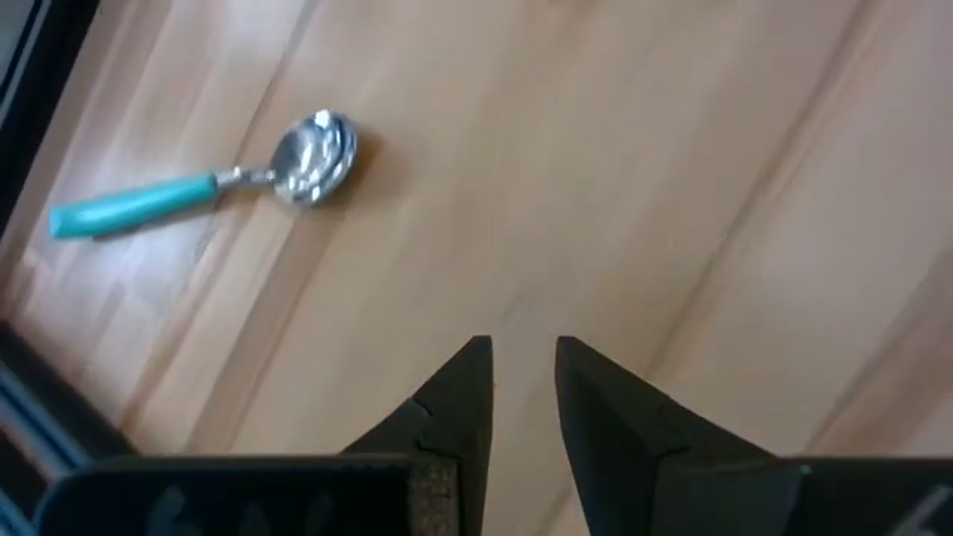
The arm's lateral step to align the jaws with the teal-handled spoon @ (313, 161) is 8 centimetres to the left.
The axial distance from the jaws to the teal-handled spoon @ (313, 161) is 11 centimetres.
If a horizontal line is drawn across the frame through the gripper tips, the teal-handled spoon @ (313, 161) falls above it.
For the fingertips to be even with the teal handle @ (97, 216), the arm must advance 15 centimetres.
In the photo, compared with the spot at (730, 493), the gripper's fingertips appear higher.
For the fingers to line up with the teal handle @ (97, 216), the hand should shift 21 centimetres to the left.
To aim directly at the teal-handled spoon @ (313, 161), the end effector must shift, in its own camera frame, up.
